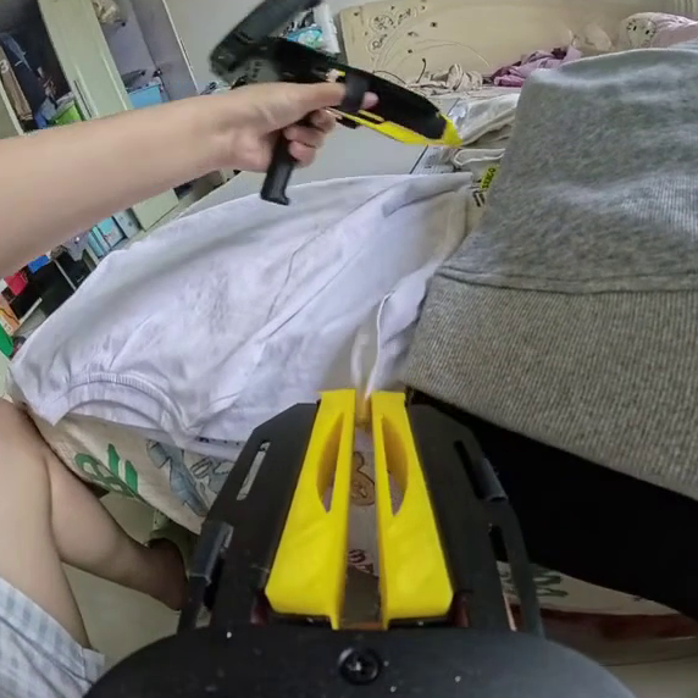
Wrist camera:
Of the surface at [587, 414] and the surface at [498, 142], the camera is farther from the surface at [498, 142].
The surface at [369, 215] lies at roughly 33 centimeters from the camera.
The surface at [469, 144] is at a depth of 46 centimeters.
Seen from the camera, the surface at [608, 353] lies at a depth of 10 centimeters.
The surface at [469, 144] and the surface at [498, 142] sit about 5 centimeters from each other.
The surface at [649, 341] is at a depth of 9 centimeters.
